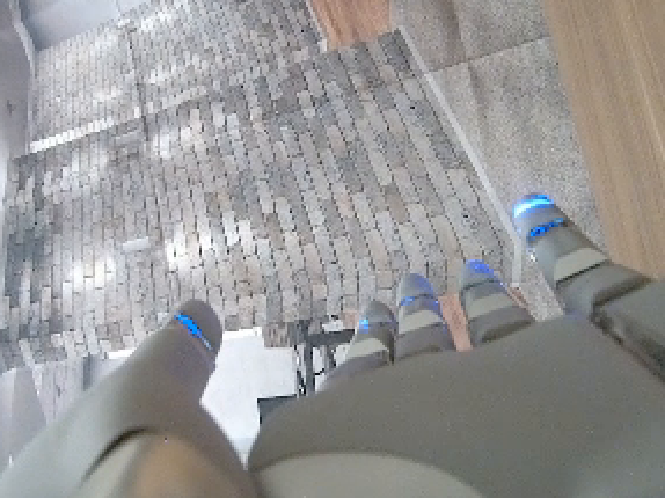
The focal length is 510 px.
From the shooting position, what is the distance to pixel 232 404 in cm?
63.8

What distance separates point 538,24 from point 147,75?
0.468 meters

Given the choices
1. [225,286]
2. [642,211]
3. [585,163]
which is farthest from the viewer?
[225,286]

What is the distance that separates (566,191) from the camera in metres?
0.537

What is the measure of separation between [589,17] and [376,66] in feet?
0.750

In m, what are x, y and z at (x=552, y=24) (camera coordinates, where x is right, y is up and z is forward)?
(0.205, 0.197, 0.501)

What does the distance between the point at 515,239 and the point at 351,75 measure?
0.243 meters

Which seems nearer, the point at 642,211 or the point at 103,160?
the point at 642,211

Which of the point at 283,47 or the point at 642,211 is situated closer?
the point at 642,211

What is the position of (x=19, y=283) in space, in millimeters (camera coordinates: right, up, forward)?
(-456, -46, 706)

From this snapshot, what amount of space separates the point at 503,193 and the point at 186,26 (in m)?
0.427

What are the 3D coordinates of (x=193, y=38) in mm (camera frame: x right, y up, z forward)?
(-180, 249, 631)

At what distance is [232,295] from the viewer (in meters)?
0.634

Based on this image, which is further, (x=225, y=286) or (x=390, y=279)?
(x=225, y=286)

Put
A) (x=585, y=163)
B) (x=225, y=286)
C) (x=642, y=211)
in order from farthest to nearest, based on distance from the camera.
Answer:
(x=225, y=286) > (x=585, y=163) > (x=642, y=211)

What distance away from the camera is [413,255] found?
0.585 meters

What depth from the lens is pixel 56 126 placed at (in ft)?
2.249

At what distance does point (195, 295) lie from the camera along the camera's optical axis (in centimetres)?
64.5

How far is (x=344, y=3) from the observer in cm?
58.2

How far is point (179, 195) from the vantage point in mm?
645

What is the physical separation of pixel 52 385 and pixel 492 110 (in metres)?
0.660

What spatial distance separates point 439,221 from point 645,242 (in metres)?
0.205

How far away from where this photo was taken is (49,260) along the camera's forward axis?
2.275 ft
